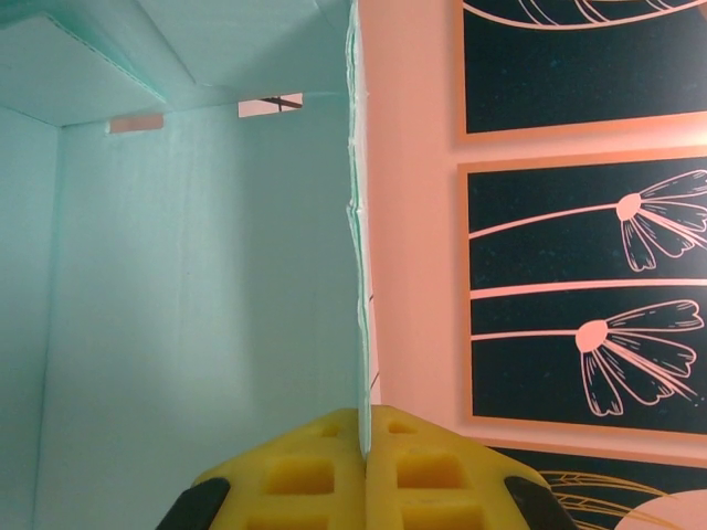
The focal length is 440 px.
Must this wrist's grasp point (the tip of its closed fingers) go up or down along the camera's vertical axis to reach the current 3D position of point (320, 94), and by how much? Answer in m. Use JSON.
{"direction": "up", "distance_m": 0.094}

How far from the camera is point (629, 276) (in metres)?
0.47

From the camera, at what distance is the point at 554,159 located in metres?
0.47

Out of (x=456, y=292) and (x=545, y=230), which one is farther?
(x=456, y=292)

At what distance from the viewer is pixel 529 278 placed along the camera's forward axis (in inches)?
19.78

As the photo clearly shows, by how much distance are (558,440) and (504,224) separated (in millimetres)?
279

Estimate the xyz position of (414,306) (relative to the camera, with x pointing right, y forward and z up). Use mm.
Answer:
(77, 546, -46)

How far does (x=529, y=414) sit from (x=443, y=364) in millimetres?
121

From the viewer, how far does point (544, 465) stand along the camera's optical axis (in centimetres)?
55.1

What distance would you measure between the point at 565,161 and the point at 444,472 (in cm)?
47.0

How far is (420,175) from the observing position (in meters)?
0.51

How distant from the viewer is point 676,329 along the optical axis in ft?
1.55

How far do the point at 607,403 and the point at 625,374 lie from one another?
0.04 meters

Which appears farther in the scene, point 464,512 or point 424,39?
point 424,39

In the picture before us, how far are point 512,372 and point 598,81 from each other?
336mm

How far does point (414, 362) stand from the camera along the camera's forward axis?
0.56m

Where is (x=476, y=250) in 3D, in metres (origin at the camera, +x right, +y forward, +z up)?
(0.145, 0.511, 0.023)

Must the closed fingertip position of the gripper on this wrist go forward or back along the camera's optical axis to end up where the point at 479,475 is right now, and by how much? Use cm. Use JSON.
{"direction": "back", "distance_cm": 2.9}

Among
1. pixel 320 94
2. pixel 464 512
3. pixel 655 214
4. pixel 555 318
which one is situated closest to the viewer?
pixel 464 512

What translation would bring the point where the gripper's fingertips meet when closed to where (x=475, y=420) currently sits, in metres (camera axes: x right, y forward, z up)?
(0.156, 0.468, -0.160)

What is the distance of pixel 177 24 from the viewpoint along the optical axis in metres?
0.12

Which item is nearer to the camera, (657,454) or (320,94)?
(320,94)

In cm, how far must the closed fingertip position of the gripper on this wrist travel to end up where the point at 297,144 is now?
9.7

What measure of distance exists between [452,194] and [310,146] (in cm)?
38.1

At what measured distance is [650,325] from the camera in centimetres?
47.9

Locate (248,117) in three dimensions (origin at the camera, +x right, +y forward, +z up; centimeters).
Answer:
(-3.7, 15.2, 5.3)

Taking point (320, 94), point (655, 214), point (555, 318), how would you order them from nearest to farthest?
point (320, 94) → point (655, 214) → point (555, 318)
